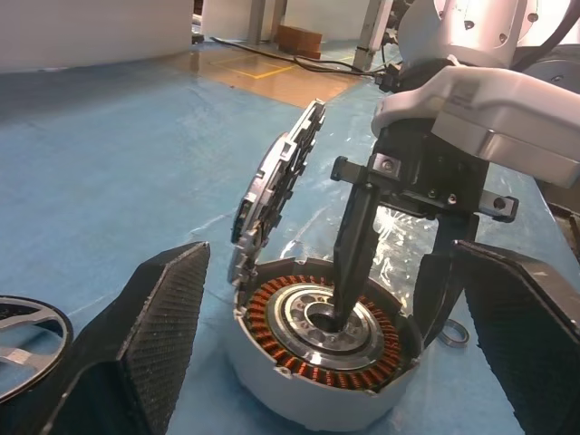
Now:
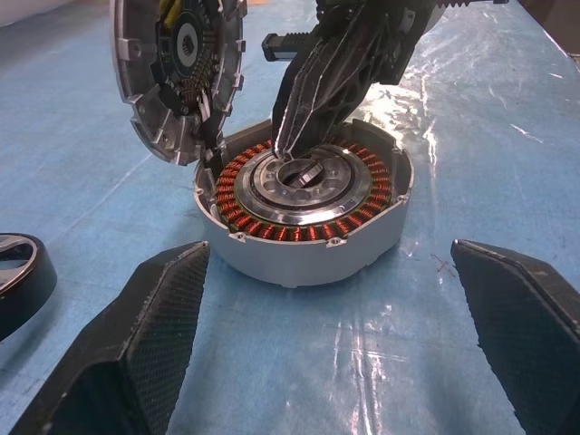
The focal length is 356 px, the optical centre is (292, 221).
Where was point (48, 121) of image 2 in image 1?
[99, 178]
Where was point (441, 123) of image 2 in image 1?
hidden
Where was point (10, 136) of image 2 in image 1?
[62, 183]
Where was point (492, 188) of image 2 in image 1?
[483, 375]
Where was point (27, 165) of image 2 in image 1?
[70, 220]
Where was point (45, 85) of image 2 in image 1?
[105, 138]
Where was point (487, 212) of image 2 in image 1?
[474, 401]
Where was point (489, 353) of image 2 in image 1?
on the gripper
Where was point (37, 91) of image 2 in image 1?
[96, 142]
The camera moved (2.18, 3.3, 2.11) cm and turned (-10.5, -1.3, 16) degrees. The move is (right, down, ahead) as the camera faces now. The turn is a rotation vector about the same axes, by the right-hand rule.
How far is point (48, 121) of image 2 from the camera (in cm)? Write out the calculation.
In image 1: (99, 178)
Lens distortion: too large to triangulate
Depth by eye ≈ 26.5 cm
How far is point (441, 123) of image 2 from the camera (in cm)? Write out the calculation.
In image 1: hidden, so can't triangulate
Depth by eye ≈ 22.9 cm
